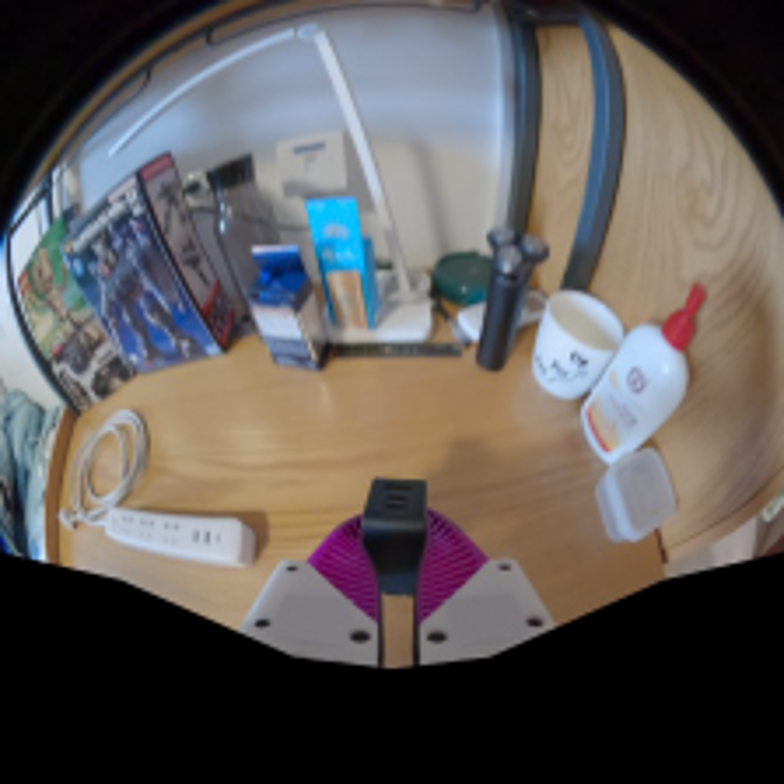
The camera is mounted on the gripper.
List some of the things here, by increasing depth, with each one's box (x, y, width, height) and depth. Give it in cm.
white bottle with red cap: [581, 284, 126, 178], 18.2 cm
white power strip: [105, 508, 151, 59], 21.1 cm
white mug: [532, 290, 91, 109], 24.8 cm
light blue box: [304, 196, 74, 133], 25.2 cm
clear plastic container: [206, 154, 74, 164], 25.7 cm
model kit box: [136, 154, 98, 192], 27.4 cm
model kit box: [245, 245, 84, 126], 27.6 cm
white desk lamp: [108, 24, 322, 319], 37.2 cm
white power strip: [458, 290, 92, 53], 38.9 cm
green round container: [430, 252, 64, 52], 40.0 cm

